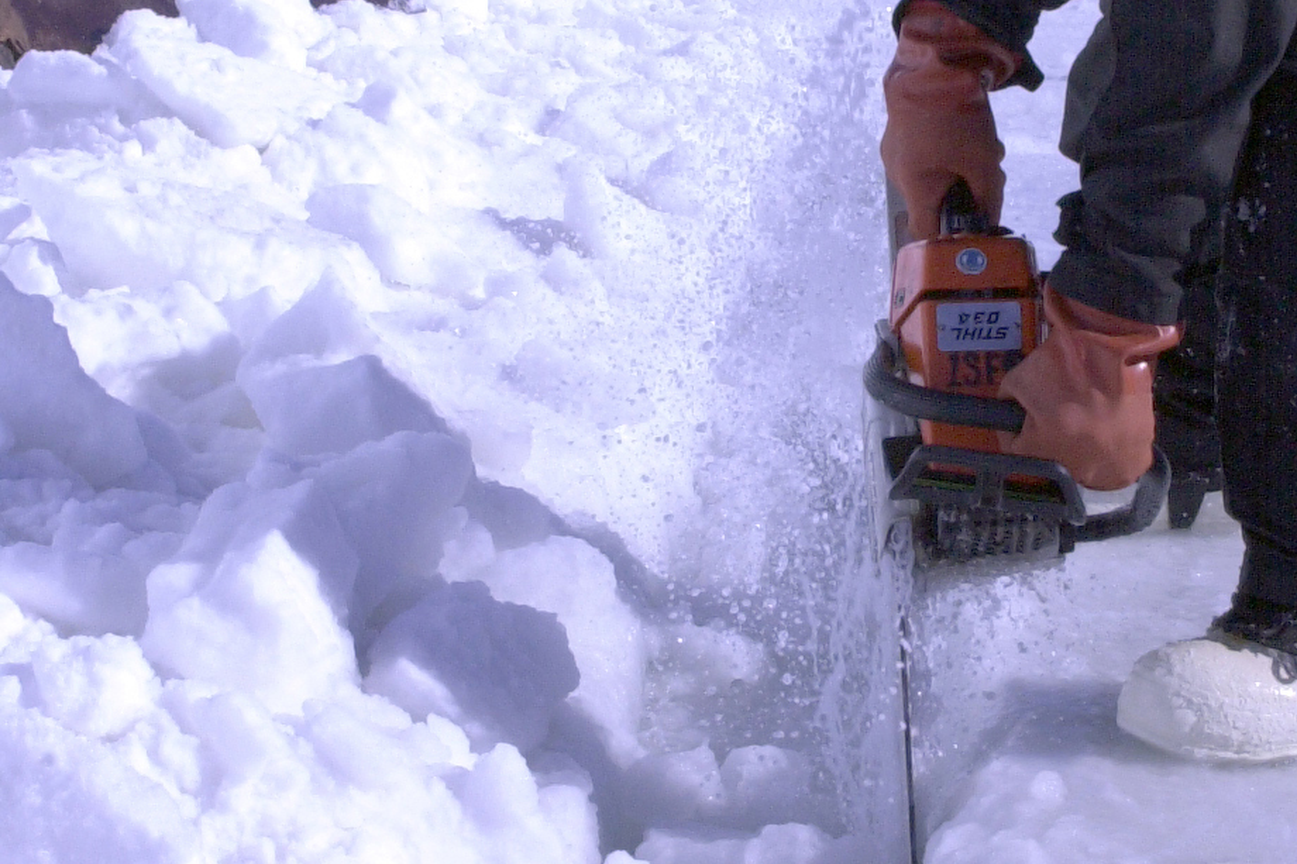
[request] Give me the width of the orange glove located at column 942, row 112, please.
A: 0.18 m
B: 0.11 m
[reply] B: 0.11 m
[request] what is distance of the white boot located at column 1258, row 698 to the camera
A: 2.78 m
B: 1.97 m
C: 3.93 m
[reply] A: 2.78 m
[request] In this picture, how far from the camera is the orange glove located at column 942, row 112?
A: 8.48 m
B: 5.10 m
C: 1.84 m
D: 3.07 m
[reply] D: 3.07 m
